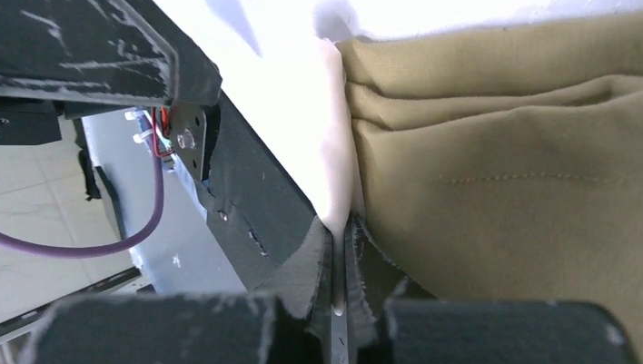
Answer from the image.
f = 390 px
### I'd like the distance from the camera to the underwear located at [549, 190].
It's 9.0 centimeters away.

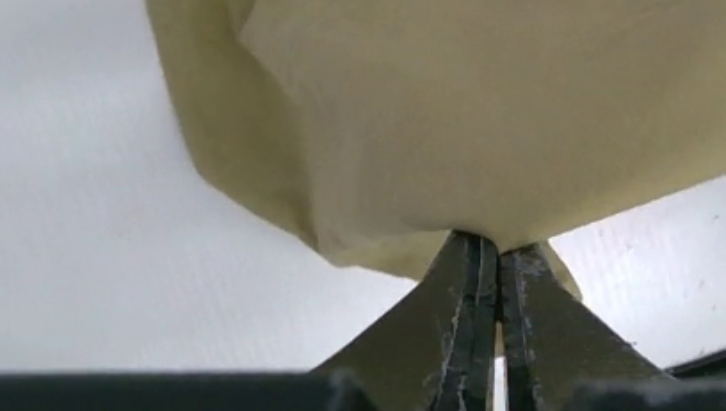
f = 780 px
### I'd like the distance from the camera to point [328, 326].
It's 36.9 centimeters away.

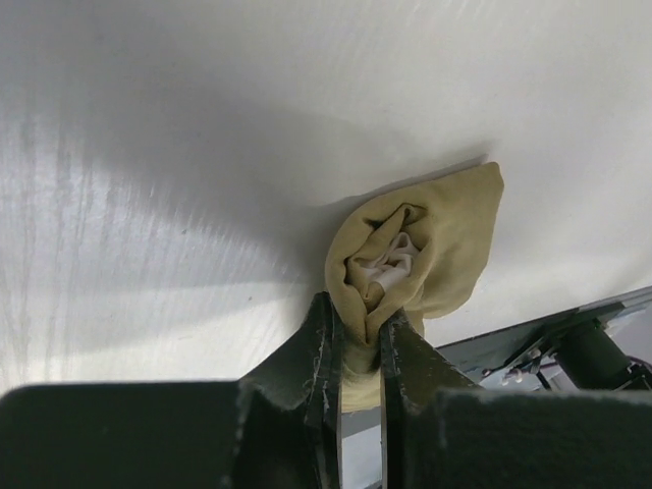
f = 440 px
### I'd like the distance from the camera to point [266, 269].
It's 14.0 centimeters away.

